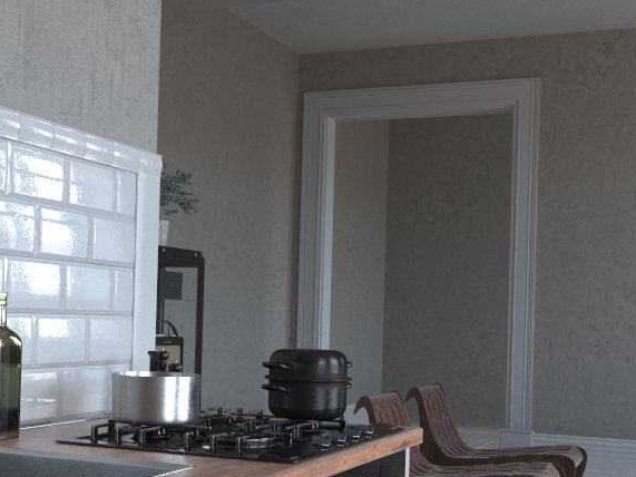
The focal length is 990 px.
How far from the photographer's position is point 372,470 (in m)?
2.01

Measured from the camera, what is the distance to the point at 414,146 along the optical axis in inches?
409

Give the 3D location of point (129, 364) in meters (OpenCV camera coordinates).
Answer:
(-0.47, 0.32, 2.47)

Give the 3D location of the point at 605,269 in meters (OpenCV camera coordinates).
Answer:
(2.12, 0.23, 7.24)

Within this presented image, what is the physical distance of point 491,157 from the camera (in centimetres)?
1005

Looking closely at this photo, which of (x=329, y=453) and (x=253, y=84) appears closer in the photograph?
(x=329, y=453)

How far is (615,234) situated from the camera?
724cm

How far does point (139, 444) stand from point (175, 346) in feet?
11.6

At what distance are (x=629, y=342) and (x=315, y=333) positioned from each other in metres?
2.48

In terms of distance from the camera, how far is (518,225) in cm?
749

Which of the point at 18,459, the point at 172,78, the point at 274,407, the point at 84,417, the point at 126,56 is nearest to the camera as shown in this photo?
the point at 18,459

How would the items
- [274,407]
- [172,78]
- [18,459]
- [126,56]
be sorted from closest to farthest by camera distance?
[18,459] → [274,407] → [126,56] → [172,78]

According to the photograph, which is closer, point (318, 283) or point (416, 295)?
point (318, 283)

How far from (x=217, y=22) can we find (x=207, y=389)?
2.58 m

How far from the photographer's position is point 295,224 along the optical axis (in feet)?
27.1

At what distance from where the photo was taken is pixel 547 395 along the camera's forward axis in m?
7.32

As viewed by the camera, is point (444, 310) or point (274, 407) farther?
point (444, 310)

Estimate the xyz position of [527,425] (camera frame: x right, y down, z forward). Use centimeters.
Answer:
(158, 140, 733)

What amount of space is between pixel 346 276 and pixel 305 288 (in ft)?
4.28

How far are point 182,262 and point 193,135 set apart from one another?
1.59m

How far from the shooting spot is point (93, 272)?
2.32 meters

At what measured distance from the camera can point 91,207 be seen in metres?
2.33

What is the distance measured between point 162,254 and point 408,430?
10.5ft
